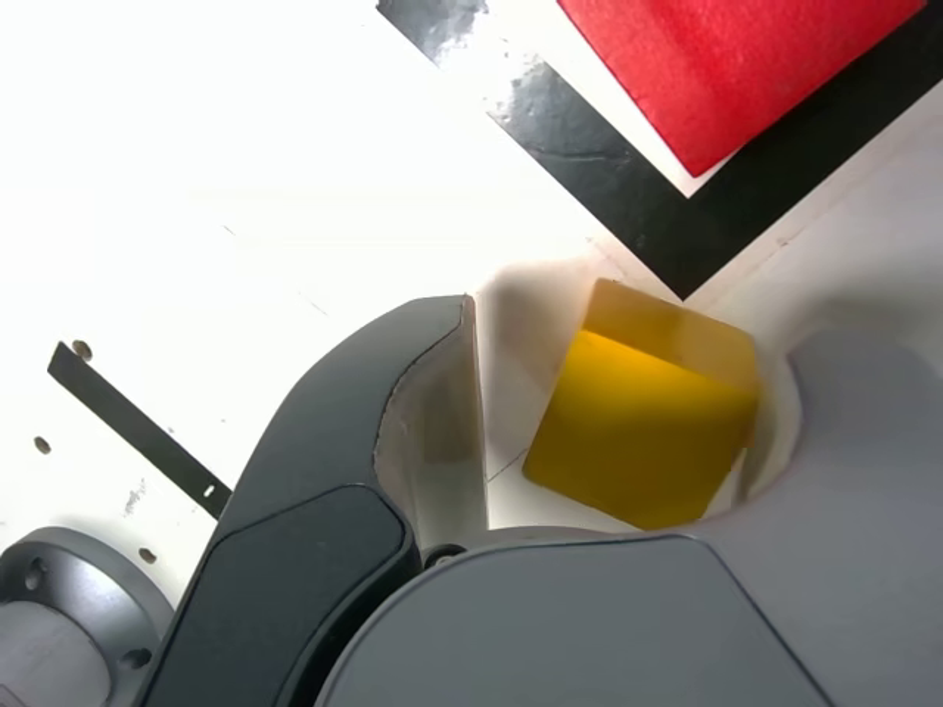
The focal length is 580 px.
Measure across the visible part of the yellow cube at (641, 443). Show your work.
Actual span ≈ 5.4 cm
Endpoints: (613, 516), (693, 312)
Apparent span = √((693 − 613)² + (516 − 312)²) = 219 px
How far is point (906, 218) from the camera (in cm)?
12.7
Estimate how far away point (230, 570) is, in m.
0.067
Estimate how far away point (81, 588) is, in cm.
25.6
